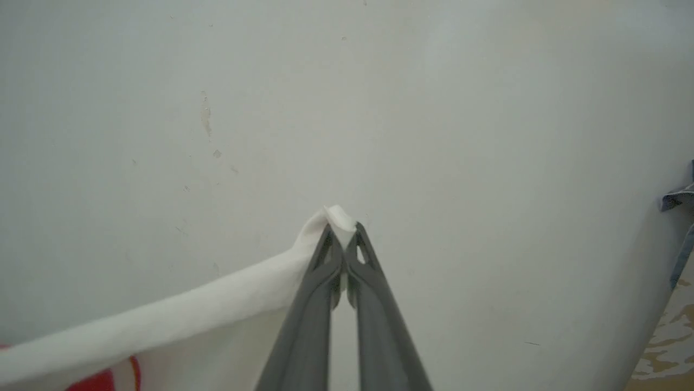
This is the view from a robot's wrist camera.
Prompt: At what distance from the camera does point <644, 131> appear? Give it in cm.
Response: 41.3 centimetres

